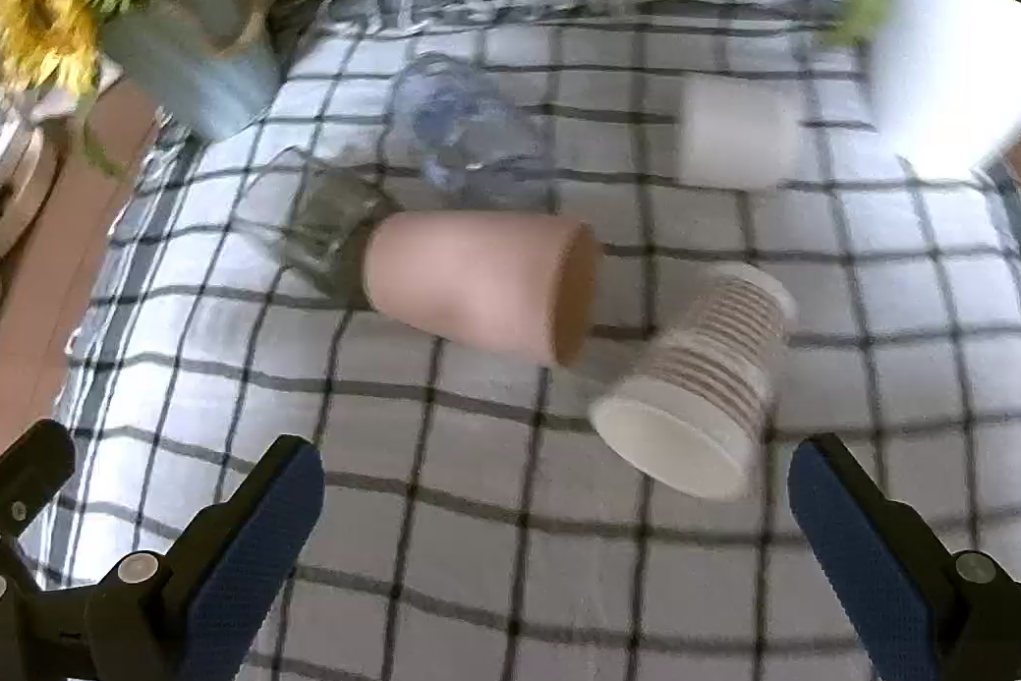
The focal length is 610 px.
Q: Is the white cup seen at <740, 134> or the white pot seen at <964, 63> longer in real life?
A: white pot
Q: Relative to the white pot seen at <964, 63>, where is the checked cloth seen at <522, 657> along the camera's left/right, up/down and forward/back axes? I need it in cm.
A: left by 24.0; down by 29.2; back by 2.6
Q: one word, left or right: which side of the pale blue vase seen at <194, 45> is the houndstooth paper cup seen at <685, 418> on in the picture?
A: right
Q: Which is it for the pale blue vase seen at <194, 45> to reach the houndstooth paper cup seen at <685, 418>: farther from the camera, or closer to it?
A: closer
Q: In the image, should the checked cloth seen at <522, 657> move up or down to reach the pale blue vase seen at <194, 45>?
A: up
